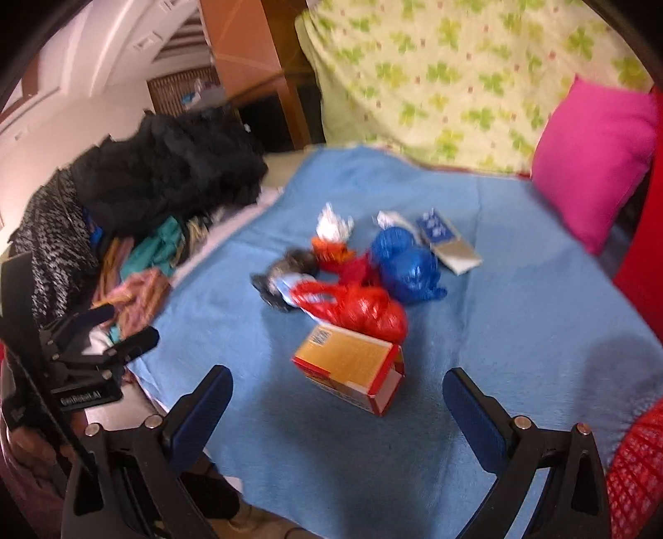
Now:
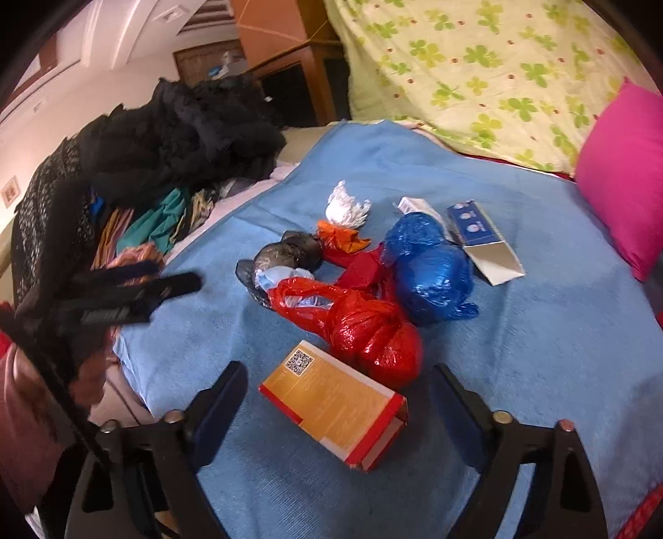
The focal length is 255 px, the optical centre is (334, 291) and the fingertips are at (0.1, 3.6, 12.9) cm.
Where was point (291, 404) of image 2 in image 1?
[320, 364]
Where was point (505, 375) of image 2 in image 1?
[473, 335]
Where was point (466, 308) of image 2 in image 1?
[437, 291]
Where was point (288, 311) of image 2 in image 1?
[304, 304]
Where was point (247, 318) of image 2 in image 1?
[265, 319]
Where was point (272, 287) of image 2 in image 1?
[289, 288]
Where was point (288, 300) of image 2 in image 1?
[303, 297]
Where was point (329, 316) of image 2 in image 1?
[337, 303]
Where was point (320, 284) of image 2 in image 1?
[325, 284]
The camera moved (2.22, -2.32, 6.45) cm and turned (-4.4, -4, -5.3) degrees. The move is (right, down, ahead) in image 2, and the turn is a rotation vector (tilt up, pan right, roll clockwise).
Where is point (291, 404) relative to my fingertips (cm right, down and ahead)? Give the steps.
Same point in image 1: (320, 364)
Lens distortion: too large to triangulate
Depth by eye ≈ 11.9 cm
Right of the camera ≈ -2.2 cm
Down from the camera ≈ 5.7 cm
Offset = (right, down, depth) - fingertips = (-2.2, 5.7, 11.9) - (0.1, 3.6, 12.9) = (-2.3, 2.1, -1.0) cm
Would closing now pinch that exact spot? maybe
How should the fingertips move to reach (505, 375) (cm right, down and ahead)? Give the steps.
Same point in image 1: (473, 335)
Lens distortion: too large to triangulate
Depth by eye ≈ 15.0 cm
Right of the camera ≈ 12.6 cm
Down from the camera ≈ 6.2 cm
Offset = (right, down, depth) - fingertips = (12.6, 6.2, 15.0) - (0.1, 3.6, 12.9) = (12.5, 2.6, 2.1) cm
Would closing now pinch that exact spot? no
